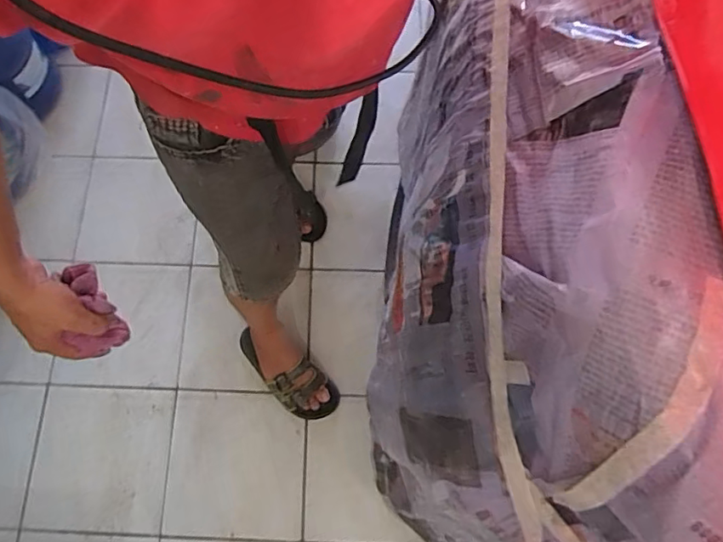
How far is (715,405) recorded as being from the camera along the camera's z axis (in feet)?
1.225

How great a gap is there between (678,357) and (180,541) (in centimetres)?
108.3

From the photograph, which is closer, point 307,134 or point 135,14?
point 135,14

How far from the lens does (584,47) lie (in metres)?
0.465

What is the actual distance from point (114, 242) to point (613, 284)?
1232mm

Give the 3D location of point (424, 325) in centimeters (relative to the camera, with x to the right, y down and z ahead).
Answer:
(6.6, 5.7, 61.6)

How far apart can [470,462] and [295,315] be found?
0.814 metres

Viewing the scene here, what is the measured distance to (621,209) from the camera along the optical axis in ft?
1.322

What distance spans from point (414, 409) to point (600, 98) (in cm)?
35.3

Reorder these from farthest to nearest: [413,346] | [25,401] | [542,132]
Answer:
1. [25,401]
2. [413,346]
3. [542,132]

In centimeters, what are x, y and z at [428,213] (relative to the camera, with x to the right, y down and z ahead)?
(7.5, -6.9, 64.7)

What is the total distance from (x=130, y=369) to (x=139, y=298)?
0.554 feet

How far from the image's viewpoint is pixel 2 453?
1.173m

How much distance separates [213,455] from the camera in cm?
120.7

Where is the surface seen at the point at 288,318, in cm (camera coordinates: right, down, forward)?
(-17.6, 10.6, 129.3)

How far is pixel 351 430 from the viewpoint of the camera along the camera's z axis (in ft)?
4.046

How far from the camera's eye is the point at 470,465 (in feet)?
1.746

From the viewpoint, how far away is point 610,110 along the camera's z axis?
438mm

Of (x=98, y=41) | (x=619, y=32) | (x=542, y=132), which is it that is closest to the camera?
(x=98, y=41)

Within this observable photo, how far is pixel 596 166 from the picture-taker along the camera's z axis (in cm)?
42.9

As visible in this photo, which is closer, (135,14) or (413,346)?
(135,14)

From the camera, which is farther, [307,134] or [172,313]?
[172,313]

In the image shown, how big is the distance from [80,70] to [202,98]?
122.1 cm
